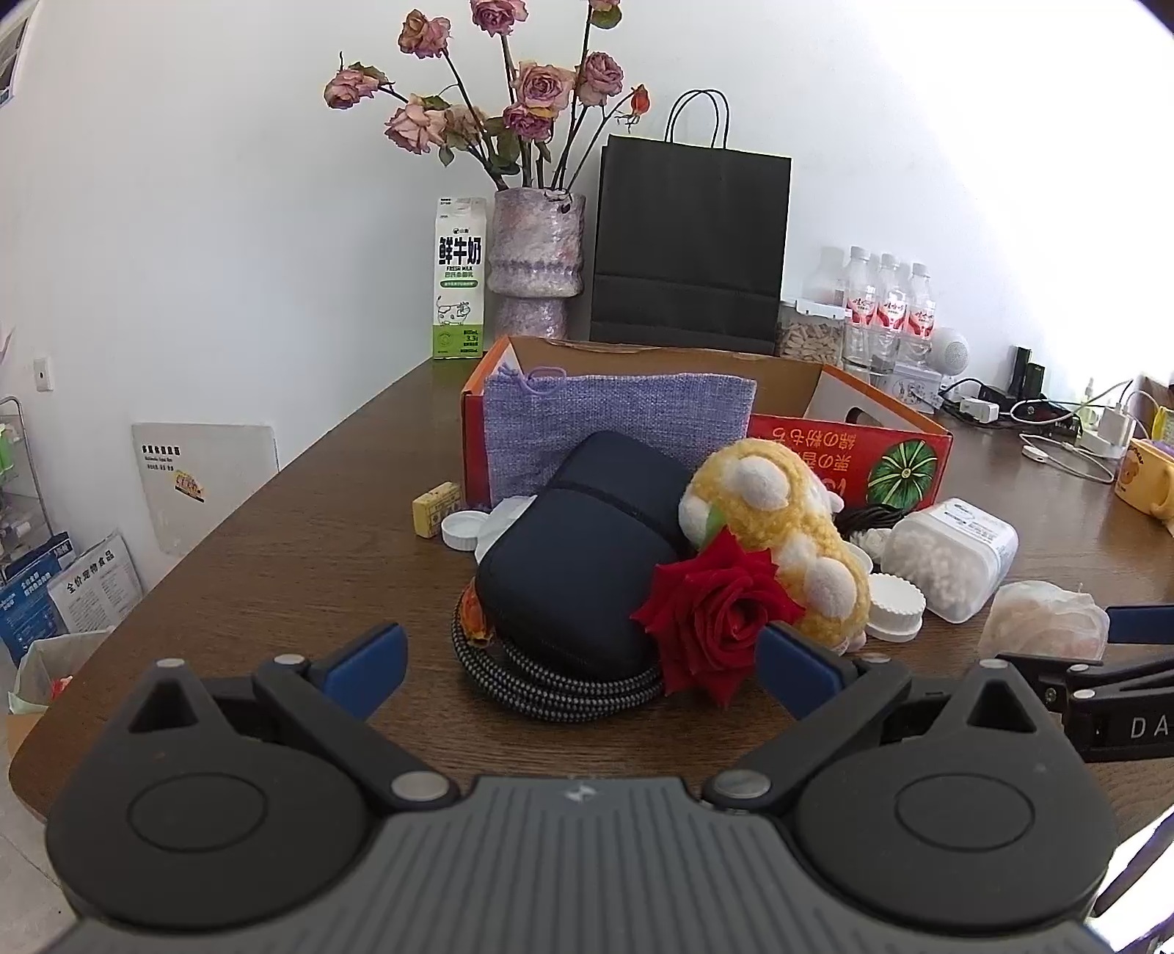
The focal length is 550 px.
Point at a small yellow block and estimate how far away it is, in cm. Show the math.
Pixel: (437, 503)
Edges: (414, 532), (453, 482)
Apparent size = √((453 - 414)² + (532 - 482)²) = 63 px
Physical size ≈ 3.6 cm
Distance = focal length × physical size / apparent size = 550 × 3.6 / 63 = 31.4 cm
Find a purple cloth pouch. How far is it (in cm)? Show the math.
Pixel: (617, 426)
Edges: (485, 437), (748, 415)
Apparent size = √((748 - 485)² + (437 - 415)²) = 264 px
Physical size ≈ 14.0 cm
Distance = focal length × physical size / apparent size = 550 × 14.0 / 264 = 29.2 cm
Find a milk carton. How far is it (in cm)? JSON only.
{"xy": [461, 279], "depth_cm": 70.2}
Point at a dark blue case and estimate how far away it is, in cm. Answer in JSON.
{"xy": [588, 558], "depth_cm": 20.4}
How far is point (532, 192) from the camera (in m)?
0.628
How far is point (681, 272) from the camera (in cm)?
67.6
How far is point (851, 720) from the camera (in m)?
0.071
